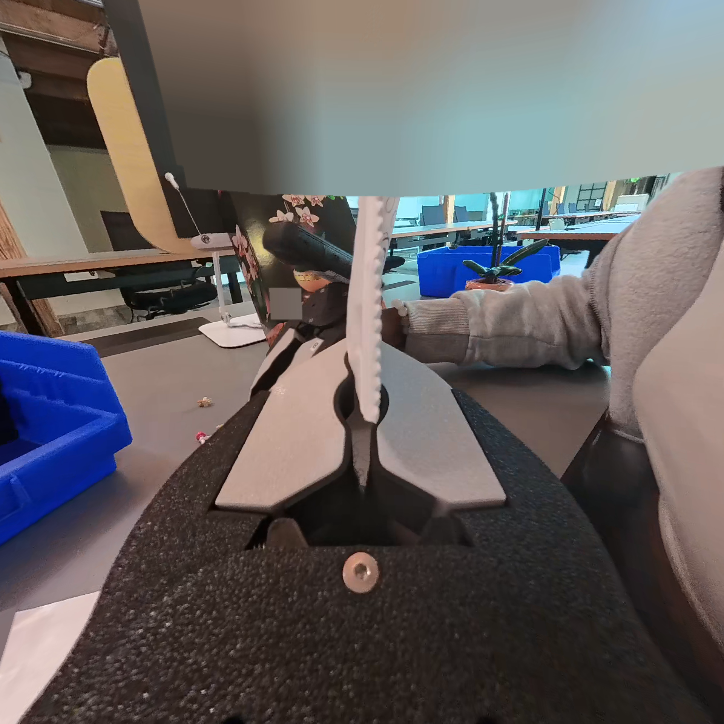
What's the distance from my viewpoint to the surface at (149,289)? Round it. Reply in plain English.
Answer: The depth at the surface at (149,289) is 79 inches.
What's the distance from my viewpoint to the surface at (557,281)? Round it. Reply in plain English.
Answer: Seen from the camera, the surface at (557,281) lies at a depth of 14 inches.
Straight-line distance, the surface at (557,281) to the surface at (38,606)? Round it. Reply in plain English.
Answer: The straight-line distance between the surface at (557,281) and the surface at (38,606) is 19 inches.
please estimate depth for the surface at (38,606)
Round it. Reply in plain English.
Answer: The distance between the lens and the surface at (38,606) is 6 inches.
